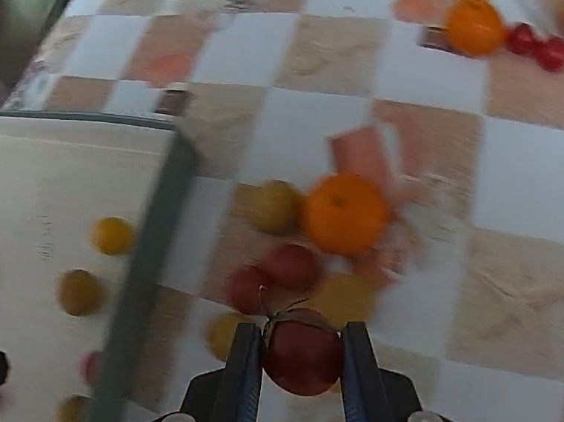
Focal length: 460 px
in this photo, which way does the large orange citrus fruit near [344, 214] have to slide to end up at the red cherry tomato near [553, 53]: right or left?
Right.
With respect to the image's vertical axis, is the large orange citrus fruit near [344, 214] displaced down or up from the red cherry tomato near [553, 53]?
Down.
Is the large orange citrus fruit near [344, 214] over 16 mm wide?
Yes.
